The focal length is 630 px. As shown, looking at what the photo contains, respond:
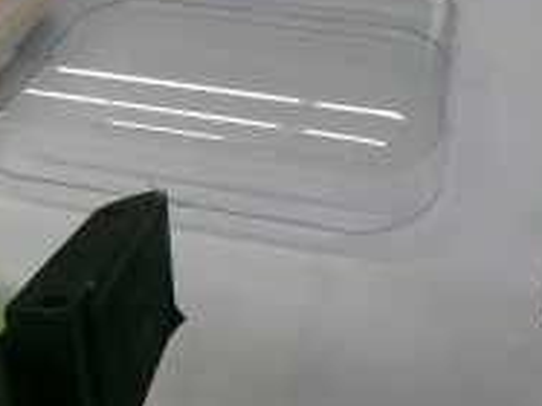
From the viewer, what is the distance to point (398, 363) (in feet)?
0.431

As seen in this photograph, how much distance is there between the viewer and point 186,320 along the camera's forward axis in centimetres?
14.2

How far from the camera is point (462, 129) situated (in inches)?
7.12

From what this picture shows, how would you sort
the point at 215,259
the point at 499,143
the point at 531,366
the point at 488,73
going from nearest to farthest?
the point at 531,366 < the point at 215,259 < the point at 499,143 < the point at 488,73

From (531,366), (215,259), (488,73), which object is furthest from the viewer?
(488,73)

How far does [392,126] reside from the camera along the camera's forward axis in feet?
0.594

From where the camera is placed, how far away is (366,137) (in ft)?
0.584

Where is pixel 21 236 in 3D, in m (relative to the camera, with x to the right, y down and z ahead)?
(-0.062, 0.008, 0.161)

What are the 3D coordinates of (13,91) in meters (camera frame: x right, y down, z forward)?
(-0.078, -0.034, 0.198)

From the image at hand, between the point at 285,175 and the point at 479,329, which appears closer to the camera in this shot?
the point at 479,329

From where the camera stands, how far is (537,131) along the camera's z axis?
17.8 cm

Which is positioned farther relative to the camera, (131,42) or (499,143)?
(131,42)

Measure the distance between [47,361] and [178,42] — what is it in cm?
16.1

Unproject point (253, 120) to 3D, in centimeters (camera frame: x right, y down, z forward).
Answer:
(-0.5, -2.4, 18.6)

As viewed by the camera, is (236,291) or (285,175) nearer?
(236,291)

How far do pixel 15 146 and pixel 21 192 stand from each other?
0.061 feet

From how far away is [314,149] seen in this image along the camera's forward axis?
0.575 feet

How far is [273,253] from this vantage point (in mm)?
153

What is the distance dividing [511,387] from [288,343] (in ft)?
0.155

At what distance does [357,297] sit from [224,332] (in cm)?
3.1

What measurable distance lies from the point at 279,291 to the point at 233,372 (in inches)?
0.88

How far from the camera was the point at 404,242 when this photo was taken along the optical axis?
0.503 ft

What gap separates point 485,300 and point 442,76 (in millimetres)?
82
